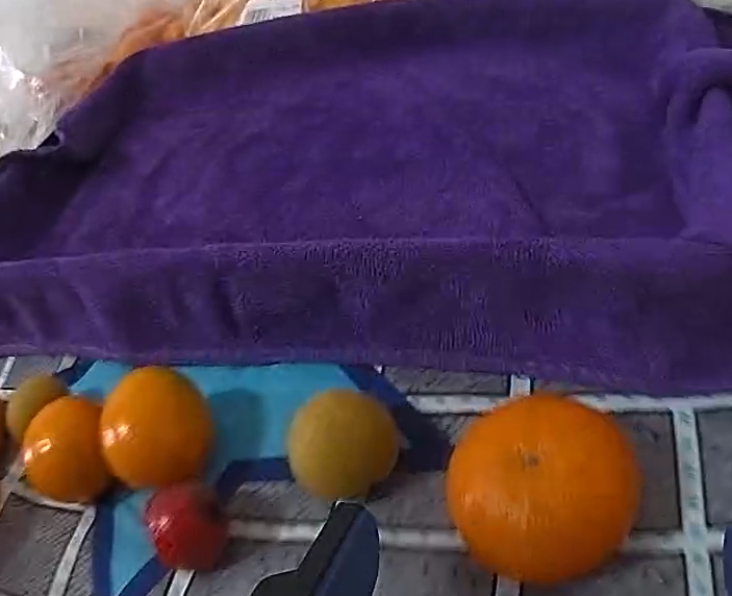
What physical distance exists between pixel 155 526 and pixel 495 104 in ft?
0.712

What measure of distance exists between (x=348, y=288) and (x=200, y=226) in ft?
0.371

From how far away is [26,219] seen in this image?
29.8 cm

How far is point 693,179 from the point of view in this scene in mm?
175

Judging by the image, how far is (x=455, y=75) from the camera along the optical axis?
30.3 cm

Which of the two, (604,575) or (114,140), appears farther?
(114,140)

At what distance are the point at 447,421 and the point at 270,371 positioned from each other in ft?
0.199

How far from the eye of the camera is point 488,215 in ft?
0.694

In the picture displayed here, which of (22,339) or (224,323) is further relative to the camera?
(22,339)

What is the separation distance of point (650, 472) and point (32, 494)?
7.50 inches

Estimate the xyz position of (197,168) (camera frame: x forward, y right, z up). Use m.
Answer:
(0.300, -0.084, 0.062)

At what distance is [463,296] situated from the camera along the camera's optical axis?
16.0 centimetres

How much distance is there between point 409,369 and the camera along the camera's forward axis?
0.594ft

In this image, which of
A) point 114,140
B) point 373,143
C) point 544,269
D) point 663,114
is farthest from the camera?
point 114,140

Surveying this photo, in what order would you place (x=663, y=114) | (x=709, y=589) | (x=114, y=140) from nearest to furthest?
(x=709, y=589) → (x=663, y=114) → (x=114, y=140)

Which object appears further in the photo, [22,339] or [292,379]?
[22,339]

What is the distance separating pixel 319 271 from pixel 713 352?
10.5 cm

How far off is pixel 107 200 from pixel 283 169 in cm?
10.1

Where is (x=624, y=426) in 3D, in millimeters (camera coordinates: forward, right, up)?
(148, 64, -32)

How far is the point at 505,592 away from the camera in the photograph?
0.417 feet

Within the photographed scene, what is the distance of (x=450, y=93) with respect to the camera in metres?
0.290

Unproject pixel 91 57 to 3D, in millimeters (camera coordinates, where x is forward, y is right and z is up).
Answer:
(408, -206, 168)

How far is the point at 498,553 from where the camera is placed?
0.394ft
